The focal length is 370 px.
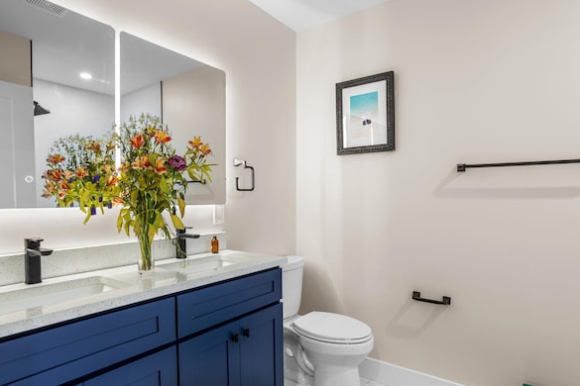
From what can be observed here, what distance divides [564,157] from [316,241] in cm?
154

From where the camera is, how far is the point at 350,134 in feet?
8.16

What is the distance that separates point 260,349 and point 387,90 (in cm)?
169

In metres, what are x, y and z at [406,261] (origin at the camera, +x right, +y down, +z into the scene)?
(0.73, 0.43, 2.25)

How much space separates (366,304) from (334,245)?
443 millimetres

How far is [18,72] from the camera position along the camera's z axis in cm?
143

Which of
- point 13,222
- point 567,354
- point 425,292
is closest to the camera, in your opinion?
point 13,222

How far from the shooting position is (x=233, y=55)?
228 centimetres

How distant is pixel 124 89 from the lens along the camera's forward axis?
1746 mm

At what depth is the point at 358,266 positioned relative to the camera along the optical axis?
245 cm

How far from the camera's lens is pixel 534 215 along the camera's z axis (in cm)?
184

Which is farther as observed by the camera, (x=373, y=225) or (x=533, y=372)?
(x=373, y=225)

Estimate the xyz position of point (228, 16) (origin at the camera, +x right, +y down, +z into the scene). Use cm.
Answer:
(-37, -108, 225)

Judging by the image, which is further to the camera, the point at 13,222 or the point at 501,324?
the point at 501,324

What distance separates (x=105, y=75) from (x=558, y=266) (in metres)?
2.35

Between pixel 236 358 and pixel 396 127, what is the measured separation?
163cm

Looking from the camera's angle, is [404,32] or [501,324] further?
[404,32]

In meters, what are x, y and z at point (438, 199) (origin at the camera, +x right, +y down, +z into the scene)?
(0.88, 0.04, 2.13)

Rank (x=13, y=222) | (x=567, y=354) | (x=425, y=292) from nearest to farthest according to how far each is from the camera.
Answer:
(x=13, y=222) → (x=567, y=354) → (x=425, y=292)

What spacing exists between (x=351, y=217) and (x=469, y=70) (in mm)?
1125

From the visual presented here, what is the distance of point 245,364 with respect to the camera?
1583mm

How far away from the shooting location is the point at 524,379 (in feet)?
6.07

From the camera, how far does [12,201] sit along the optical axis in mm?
1389
